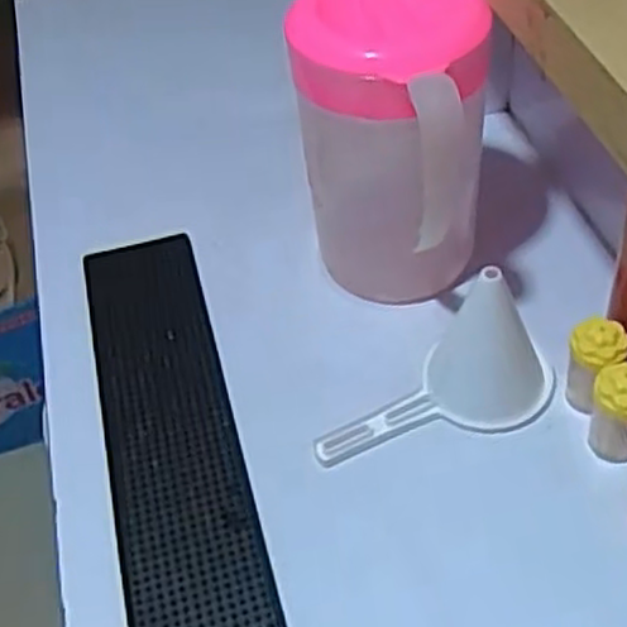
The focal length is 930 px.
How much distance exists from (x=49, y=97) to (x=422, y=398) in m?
0.75

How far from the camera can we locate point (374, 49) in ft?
2.13

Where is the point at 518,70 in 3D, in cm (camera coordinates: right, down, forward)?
(21.5, -25.5, 94.7)

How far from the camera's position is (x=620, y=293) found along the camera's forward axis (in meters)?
0.71

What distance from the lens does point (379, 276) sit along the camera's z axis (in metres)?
0.83

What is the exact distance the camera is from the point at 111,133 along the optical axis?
3.897 ft

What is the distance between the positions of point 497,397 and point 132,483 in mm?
291

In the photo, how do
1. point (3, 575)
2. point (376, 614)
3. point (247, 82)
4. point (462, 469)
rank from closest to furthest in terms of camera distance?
point (376, 614)
point (462, 469)
point (247, 82)
point (3, 575)

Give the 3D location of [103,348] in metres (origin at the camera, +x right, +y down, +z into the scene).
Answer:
(-0.177, 0.028, 0.814)

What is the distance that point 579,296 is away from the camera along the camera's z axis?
782 millimetres

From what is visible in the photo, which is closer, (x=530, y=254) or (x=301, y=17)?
(x=301, y=17)

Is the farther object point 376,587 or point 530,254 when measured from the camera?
point 530,254

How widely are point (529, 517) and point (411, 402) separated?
12.7cm

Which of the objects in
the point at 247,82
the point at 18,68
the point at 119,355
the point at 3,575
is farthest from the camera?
the point at 3,575

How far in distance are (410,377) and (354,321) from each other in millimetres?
102

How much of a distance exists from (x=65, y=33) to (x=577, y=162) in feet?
2.33

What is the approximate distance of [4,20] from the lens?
4.042ft

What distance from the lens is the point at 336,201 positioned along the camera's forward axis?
2.764 ft

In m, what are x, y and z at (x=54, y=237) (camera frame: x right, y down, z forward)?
(-0.326, -0.099, 1.208)

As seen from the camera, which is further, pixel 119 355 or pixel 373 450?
pixel 119 355

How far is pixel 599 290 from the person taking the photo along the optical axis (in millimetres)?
775

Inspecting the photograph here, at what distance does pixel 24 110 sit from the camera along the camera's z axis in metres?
1.25

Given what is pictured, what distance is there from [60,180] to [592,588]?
862mm
